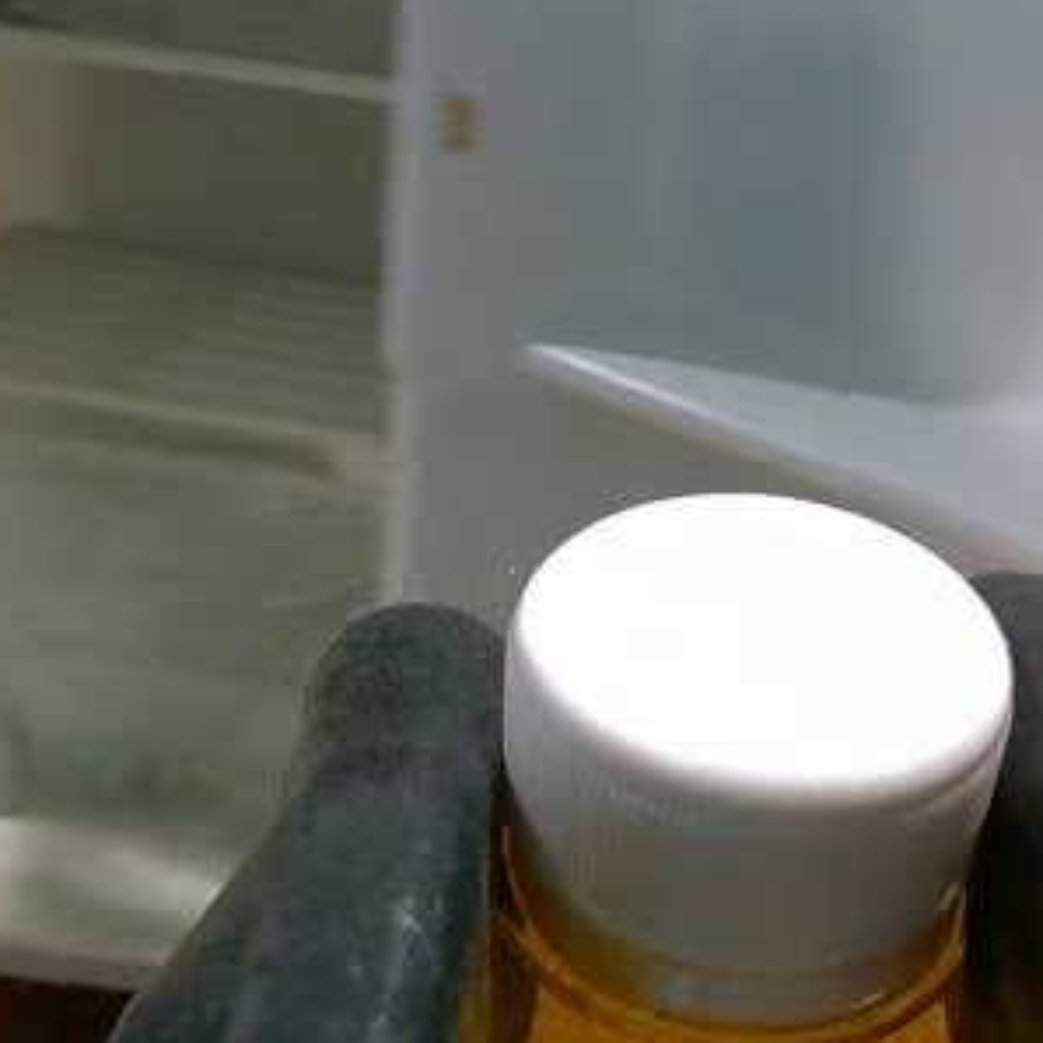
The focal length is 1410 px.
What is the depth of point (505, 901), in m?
0.081
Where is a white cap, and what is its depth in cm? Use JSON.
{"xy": [754, 701], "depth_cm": 7.2}
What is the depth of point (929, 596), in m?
0.080
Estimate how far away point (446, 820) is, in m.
0.072
